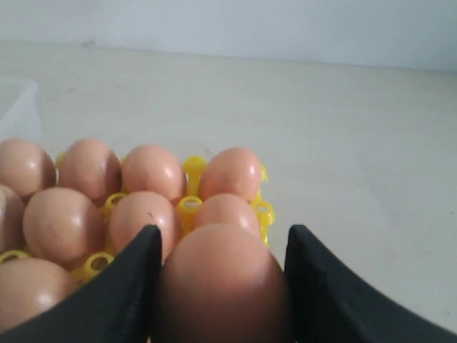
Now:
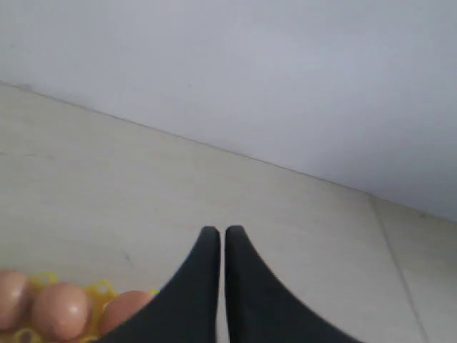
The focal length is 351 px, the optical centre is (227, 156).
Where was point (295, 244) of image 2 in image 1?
[389, 125]
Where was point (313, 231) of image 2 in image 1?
[408, 114]
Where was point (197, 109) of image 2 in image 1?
[241, 15]
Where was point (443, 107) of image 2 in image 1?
out of view
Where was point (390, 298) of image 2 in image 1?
out of view
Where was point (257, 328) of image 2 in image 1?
on the gripper
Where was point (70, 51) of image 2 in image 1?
out of view
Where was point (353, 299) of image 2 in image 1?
out of view
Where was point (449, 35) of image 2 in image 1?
out of view
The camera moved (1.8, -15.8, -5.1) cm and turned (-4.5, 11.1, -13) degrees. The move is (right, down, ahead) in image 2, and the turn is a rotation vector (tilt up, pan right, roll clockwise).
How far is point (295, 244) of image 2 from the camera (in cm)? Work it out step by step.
Match in image 1: (389, 125)
Lens distortion: small
Without the rotation = (389, 125) rotated by (4.5, -11.1, 13) degrees = (319, 128)
Parallax in y = 128 - 244 = -116 px
Pixels from centre = 128 - 156 = -28 px
Depth = (focal length · move down - pixels from centre · move ahead) / parallax = (351 · (-15.8) - (-28) · (-5.1)) / (-116) = (-5545.8 - 142.8) / (-116) = -5688.6 / (-116) = 49.0 cm
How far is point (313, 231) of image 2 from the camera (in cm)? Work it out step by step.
Match in image 1: (408, 114)
Lens distortion: small
Without the rotation = (408, 114) rotated by (4.5, -11.1, 13) degrees = (338, 122)
Parallax in y = 122 - 231 = -109 px
Pixels from centre = 122 - 156 = -34 px
Depth = (focal length · move down - pixels from centre · move ahead) / parallax = (351 · (-15.8) - (-34) · (-5.1)) / (-109) = (-5545.8 - 173.4) / (-109) = -5719.2 / (-109) = 52.5 cm
